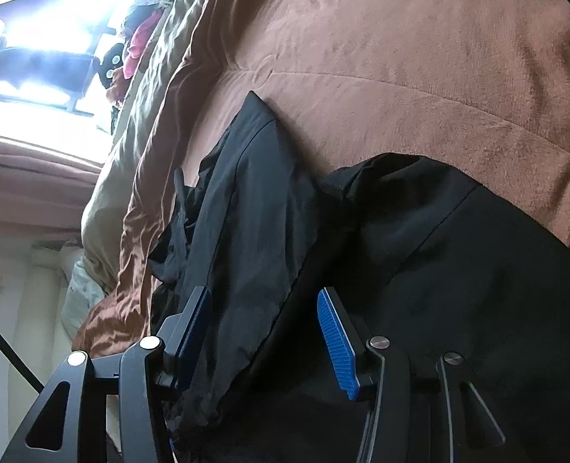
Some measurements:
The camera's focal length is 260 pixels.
Does the point at (395, 82) lie farther from the camera than the point at (349, 17)?
No
quick check: the point at (45, 256) or the point at (351, 161) closer to cam?
The point at (351, 161)
i need the depth for the point at (268, 270)
(Unit: centimetres)
Roughly 18.7 cm
What is the distance between the point at (268, 270) and the point at (236, 107), measured point to point? (Unit: centimetres)
Roughly 26.9 cm
